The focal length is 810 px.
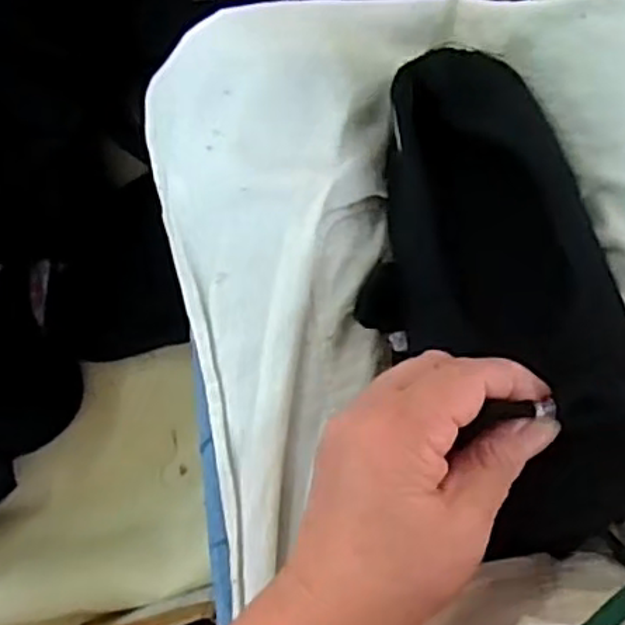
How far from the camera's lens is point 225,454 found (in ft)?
1.32

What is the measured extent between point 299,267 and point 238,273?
3.2 cm

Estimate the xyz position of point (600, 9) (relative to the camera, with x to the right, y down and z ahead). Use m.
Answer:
(0.126, -0.132, 0.348)

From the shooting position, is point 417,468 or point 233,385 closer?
point 417,468

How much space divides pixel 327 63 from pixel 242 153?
0.06 metres

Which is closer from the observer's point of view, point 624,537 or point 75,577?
point 624,537

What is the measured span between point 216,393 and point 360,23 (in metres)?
0.20

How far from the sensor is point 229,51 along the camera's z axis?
15.14 inches

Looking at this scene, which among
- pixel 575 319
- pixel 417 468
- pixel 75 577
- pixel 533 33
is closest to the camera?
pixel 417 468

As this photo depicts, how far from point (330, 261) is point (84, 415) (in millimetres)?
559

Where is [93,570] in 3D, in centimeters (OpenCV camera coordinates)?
(-21.9, 26.1, 83.5)

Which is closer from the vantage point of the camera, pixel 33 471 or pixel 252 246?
pixel 252 246

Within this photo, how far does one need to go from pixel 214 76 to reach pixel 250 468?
185 millimetres

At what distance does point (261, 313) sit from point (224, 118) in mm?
92

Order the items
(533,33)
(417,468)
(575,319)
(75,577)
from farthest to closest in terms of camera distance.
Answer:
1. (75,577)
2. (533,33)
3. (575,319)
4. (417,468)

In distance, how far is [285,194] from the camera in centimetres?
37.8

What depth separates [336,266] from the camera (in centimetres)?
38.5

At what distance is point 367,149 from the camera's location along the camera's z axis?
38.7 centimetres

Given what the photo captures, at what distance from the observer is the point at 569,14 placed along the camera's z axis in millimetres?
359

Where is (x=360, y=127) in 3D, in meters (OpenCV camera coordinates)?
(0.023, -0.089, 0.392)

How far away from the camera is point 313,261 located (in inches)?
15.02

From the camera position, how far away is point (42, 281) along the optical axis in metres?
0.79

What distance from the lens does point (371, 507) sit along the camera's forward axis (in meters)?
0.28
